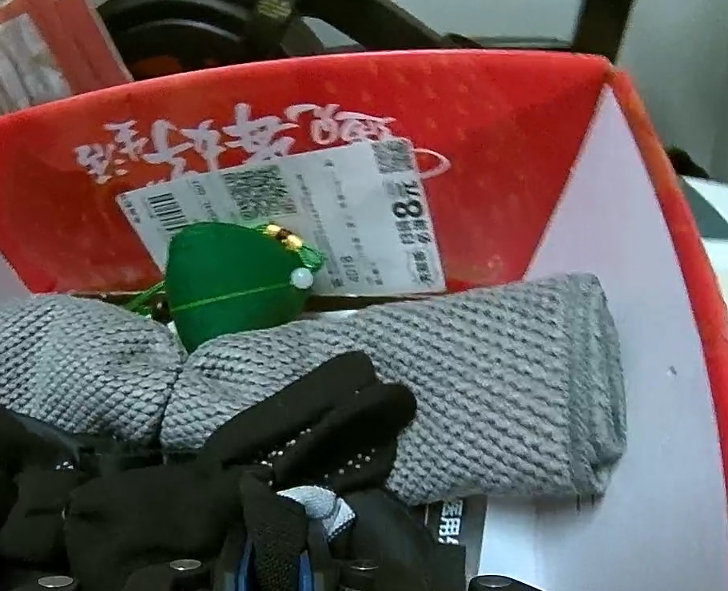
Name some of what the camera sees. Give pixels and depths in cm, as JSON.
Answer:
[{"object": "towel", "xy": [503, 370], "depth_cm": 14.8}, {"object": "black glove", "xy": [303, 418], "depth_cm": 16.3}]

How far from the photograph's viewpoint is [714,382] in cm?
10.0

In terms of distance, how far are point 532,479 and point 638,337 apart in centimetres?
4.4

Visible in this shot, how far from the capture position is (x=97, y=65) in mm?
662

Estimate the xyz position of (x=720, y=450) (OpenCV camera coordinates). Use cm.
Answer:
(6.5, 2.4, 9.1)

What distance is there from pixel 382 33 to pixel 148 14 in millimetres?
323

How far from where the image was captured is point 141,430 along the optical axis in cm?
18.2

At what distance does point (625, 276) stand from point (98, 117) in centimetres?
20.0

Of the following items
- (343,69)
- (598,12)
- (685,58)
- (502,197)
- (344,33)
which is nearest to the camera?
(343,69)

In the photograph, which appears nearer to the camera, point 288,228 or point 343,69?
point 343,69

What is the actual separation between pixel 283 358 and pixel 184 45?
736mm

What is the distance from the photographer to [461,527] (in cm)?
17.5

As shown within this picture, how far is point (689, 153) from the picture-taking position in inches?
40.72

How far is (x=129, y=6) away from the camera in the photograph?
0.731 m

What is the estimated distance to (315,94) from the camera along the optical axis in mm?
205

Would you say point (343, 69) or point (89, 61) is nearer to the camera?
point (343, 69)

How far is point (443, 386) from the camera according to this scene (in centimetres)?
15.8

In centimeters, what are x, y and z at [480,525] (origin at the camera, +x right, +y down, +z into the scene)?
(3.8, 7.0, 17.5)
